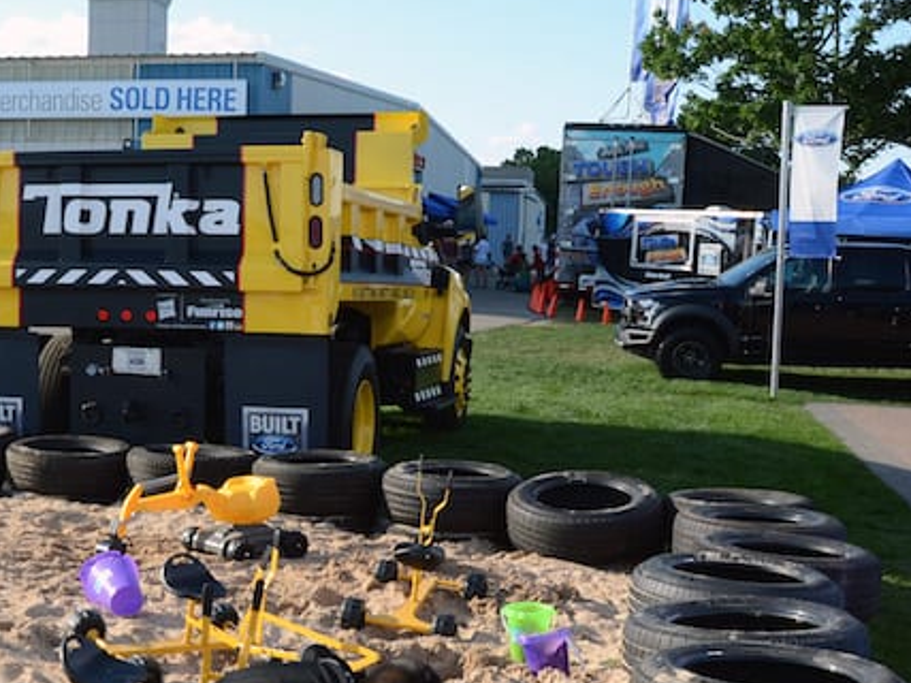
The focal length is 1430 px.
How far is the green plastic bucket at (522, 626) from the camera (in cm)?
625.4
